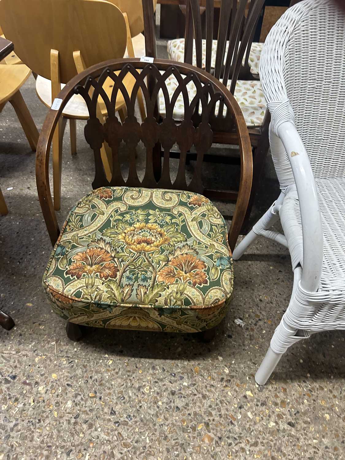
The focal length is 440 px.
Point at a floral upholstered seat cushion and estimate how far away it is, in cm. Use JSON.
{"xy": [142, 262], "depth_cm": 112.9}
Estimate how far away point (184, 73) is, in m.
1.241
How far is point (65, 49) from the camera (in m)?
1.330
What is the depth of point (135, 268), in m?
1.114
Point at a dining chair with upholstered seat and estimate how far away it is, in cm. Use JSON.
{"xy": [142, 213], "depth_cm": 125.0}
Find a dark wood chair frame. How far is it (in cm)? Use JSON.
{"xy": [148, 134], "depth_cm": 131.3}
